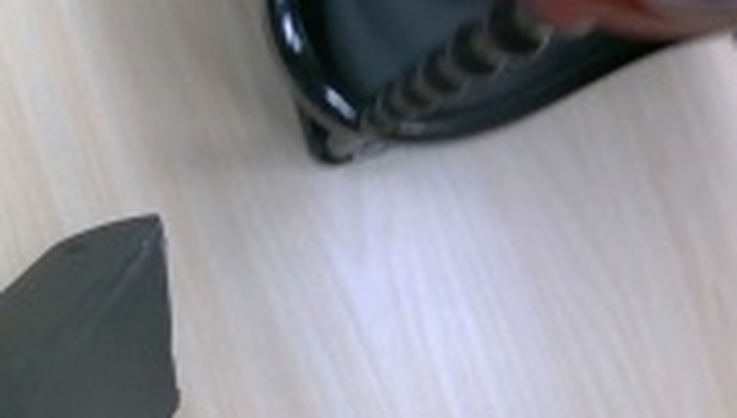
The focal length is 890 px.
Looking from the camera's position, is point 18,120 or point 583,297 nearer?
point 18,120

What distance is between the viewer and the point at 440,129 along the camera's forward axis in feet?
1.167

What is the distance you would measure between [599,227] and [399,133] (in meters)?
0.180

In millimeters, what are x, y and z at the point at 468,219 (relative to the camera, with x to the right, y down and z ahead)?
(54, 5, 473)

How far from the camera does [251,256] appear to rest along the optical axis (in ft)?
1.485

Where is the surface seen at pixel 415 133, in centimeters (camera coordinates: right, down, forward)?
(1.9, -3.0, 35.5)

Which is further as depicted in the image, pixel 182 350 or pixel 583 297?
pixel 583 297

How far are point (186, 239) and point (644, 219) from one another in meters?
0.248

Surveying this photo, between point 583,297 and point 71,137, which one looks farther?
point 583,297

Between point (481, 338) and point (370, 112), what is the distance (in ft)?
0.580

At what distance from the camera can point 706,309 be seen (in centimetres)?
49.4

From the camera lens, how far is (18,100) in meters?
0.436

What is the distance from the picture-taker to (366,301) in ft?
1.515

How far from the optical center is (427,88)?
10.54 inches

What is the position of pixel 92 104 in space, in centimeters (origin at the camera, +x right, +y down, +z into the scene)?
(-13.4, -5.1, 44.2)

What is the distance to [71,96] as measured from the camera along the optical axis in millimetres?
441

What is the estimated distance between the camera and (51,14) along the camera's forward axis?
0.440m

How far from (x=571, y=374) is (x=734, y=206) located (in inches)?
5.40

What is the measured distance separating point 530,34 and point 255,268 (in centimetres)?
27.7

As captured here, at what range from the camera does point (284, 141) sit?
0.457 metres

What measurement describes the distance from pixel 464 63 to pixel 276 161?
23.4cm
